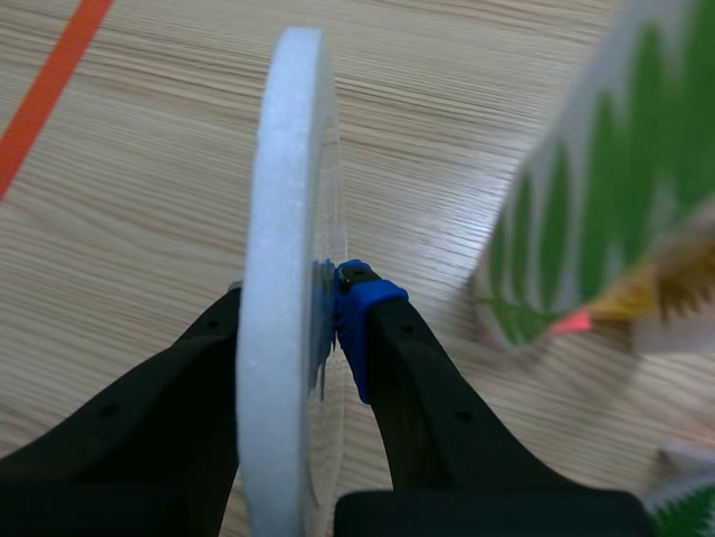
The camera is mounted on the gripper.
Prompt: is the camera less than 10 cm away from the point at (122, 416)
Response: Yes

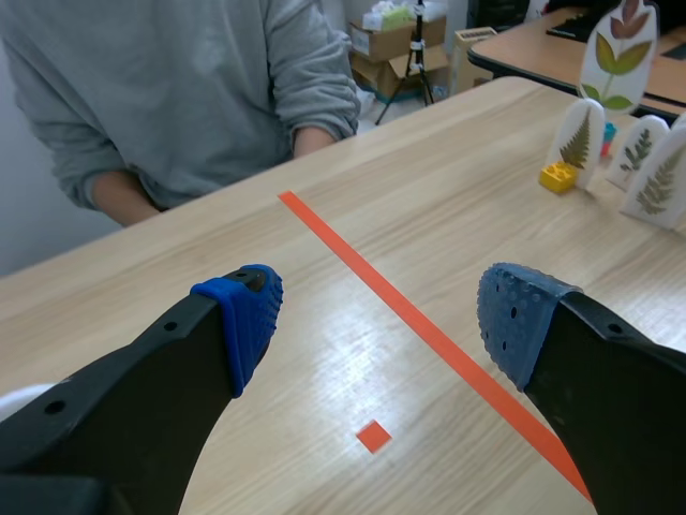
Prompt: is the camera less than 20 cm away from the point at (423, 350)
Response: No

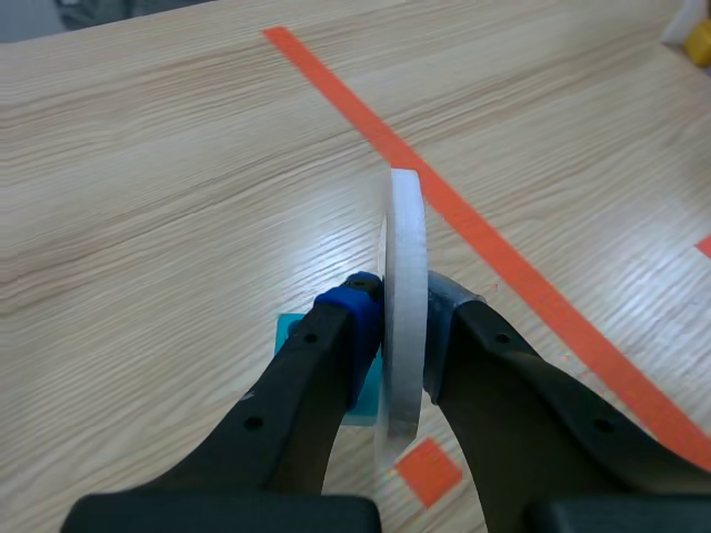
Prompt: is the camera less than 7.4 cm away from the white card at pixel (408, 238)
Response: No

